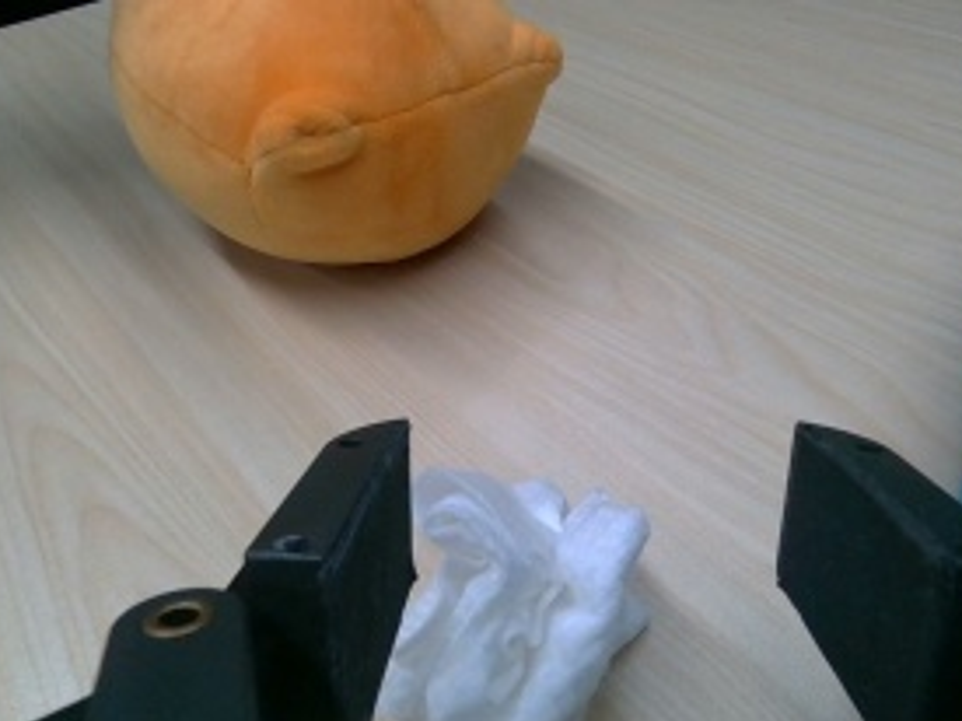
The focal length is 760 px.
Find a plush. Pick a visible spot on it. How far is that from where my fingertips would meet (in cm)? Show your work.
Where the fingertips would meet: pixel (584, 464), depth ≈ 11.2 cm
Plush: pixel (330, 113), depth ≈ 21.0 cm
Ahead = object depth - fingertip depth = 21.0 - 11.2 = 9.8 cm
Right of the fingertips ≈ -6.2 cm
Down from the fingertips ≈ -9.1 cm
Total distance = √(ahead² + right² + down²) = √(9.8² + (-6.2)² + (-9.1)²) = 14.7 cm
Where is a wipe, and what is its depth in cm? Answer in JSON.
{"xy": [522, 617], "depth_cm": 14.4}
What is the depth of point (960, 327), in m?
0.23
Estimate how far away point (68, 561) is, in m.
0.19
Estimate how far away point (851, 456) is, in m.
0.09
